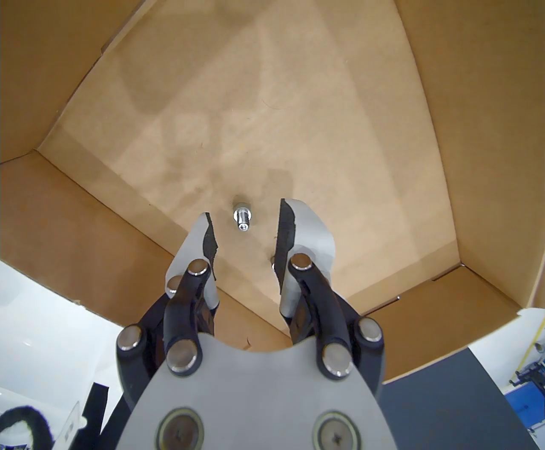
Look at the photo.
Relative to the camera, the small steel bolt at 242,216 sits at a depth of 14 cm.
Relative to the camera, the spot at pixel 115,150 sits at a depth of 12 cm.
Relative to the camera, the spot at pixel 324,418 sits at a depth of 5 cm.
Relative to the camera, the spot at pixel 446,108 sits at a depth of 11 cm.
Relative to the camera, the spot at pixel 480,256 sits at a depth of 16 cm.
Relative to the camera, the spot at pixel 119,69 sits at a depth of 10 cm.
